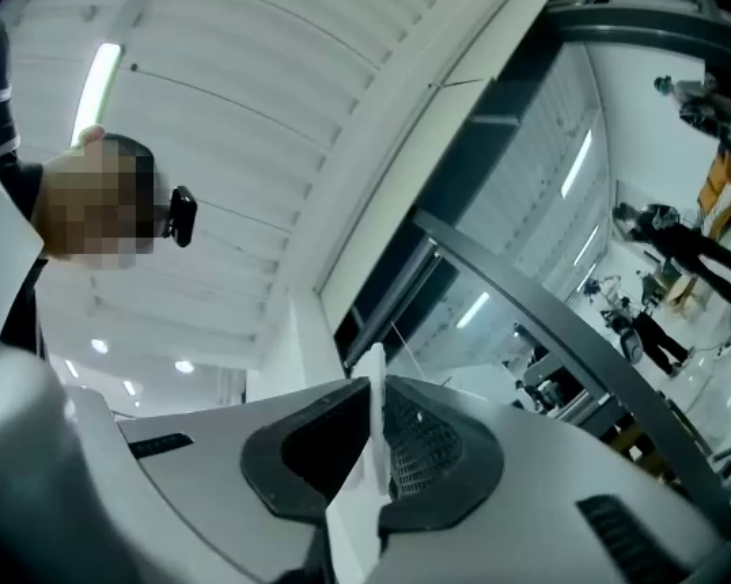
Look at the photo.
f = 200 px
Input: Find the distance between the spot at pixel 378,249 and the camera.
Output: 1074 mm
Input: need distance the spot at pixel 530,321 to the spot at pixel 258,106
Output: 1867 mm
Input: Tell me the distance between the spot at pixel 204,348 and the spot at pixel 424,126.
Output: 2663 mm
